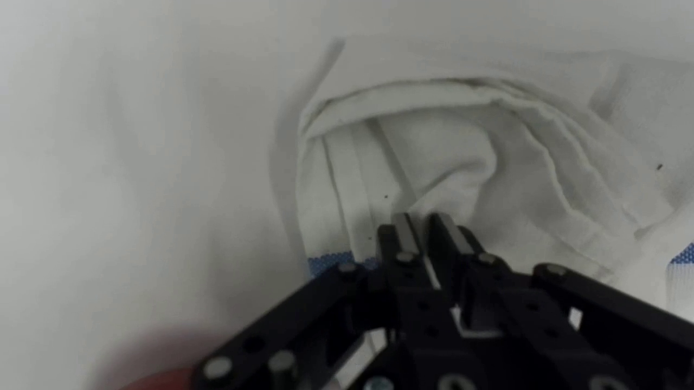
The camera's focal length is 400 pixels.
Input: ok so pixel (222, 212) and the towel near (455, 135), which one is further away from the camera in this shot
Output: pixel (222, 212)
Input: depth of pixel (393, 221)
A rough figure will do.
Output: 16 cm
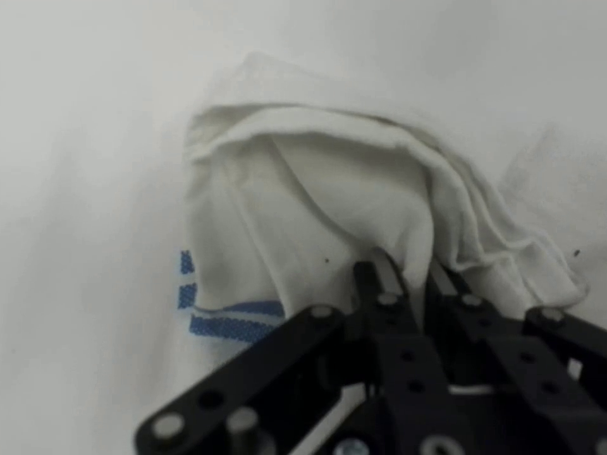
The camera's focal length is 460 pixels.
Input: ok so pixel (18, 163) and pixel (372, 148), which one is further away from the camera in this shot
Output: pixel (18, 163)
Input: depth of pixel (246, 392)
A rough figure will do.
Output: 9 cm
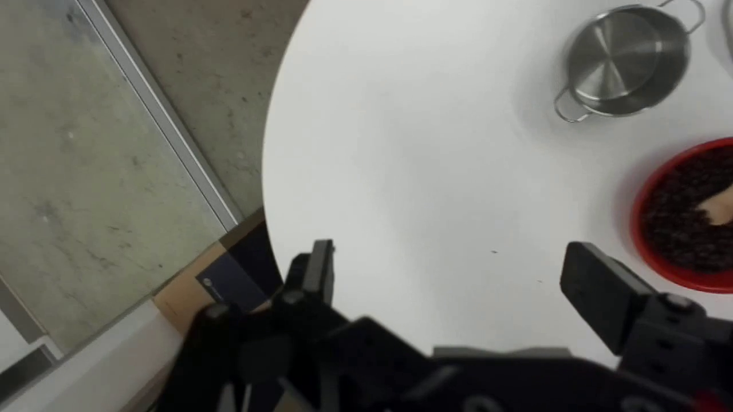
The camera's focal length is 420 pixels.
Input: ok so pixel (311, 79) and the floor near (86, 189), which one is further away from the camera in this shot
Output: the floor near (86, 189)
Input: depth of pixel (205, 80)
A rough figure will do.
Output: 151 cm
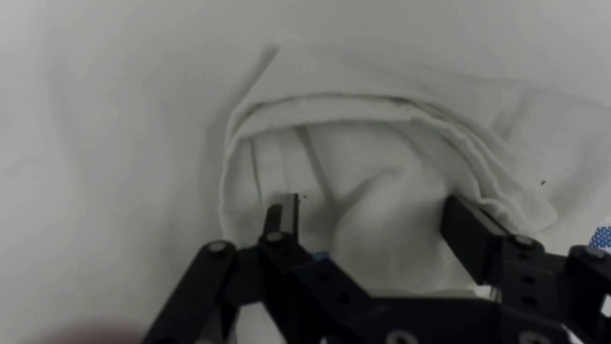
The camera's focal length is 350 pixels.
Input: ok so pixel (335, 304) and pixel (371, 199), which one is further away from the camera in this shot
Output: pixel (371, 199)
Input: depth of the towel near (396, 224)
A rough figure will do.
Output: 16 cm
